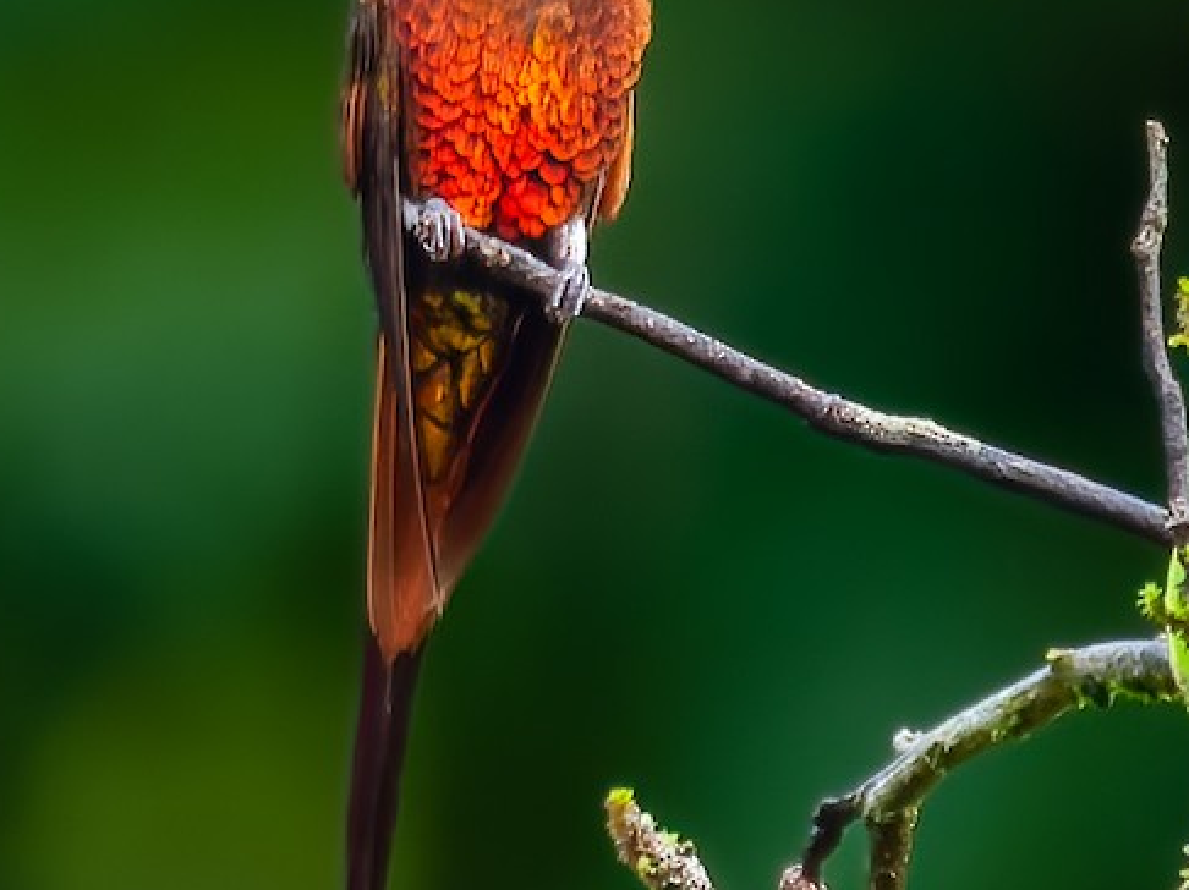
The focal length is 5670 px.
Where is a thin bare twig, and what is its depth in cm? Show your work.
Location: (828, 402)
Endpoints: (453, 238), (1175, 536)
Size in the image = √((1175 - 453)² + (536 - 238)²) = 781 px
True size ≈ 10.0 cm
Distance = focal length × true size / size in the image = 5670 × 10.0 / 781 = 72.6 cm
